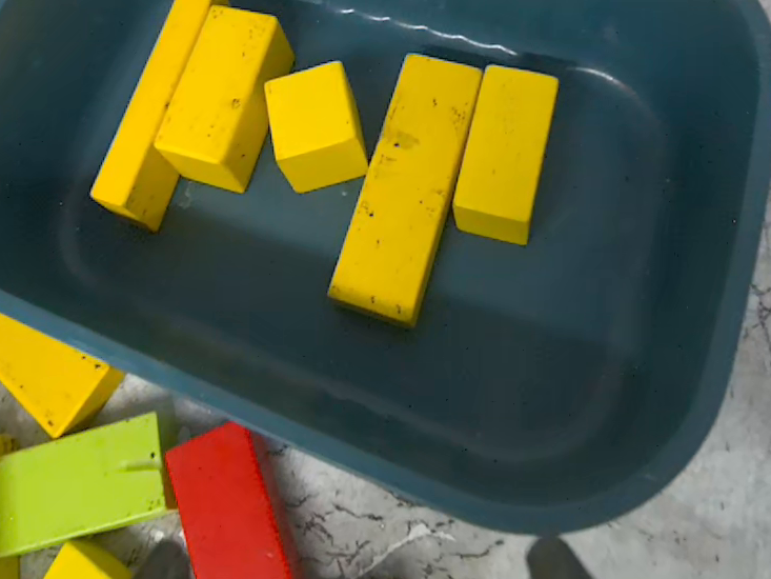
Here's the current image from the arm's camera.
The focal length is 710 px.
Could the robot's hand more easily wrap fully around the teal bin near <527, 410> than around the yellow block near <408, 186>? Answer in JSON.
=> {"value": "no"}
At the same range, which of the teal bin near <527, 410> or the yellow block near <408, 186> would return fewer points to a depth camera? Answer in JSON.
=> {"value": "the yellow block"}
